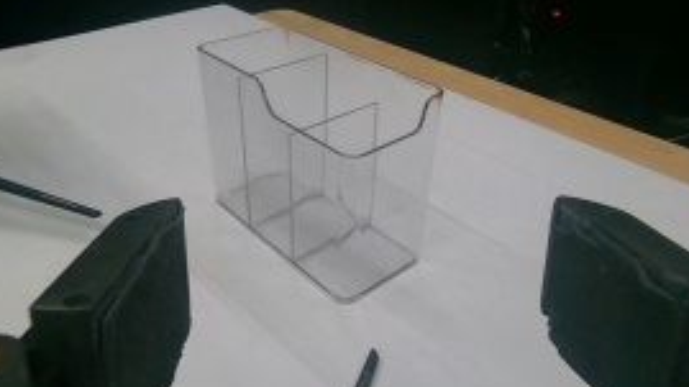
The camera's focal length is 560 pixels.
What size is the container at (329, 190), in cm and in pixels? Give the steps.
Real span ≈ 12.2 cm
Opposite edges: (292, 262), (326, 44)
Apparent span = √((326 − 292)² + (262 − 44)²) = 221 px
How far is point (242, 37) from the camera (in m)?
0.320
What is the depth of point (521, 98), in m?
0.546
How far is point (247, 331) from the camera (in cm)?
26.9
